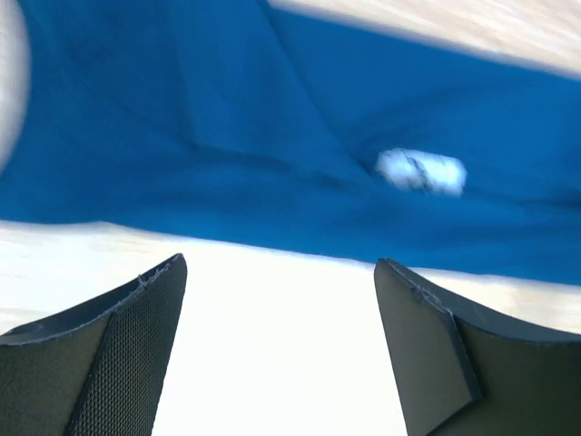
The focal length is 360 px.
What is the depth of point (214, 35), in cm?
24.9
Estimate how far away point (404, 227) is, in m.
0.329
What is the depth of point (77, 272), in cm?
26.6
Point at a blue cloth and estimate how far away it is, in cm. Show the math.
Pixel: (224, 120)
Edges: (288, 249), (314, 18)
Span in the image = √((314 - 288)² + (249 - 18)²) = 232 px
Physical span ≈ 18.1 cm
Distance = focal length · physical span / span in the image = 360 · 18.1 / 232 = 28.1 cm
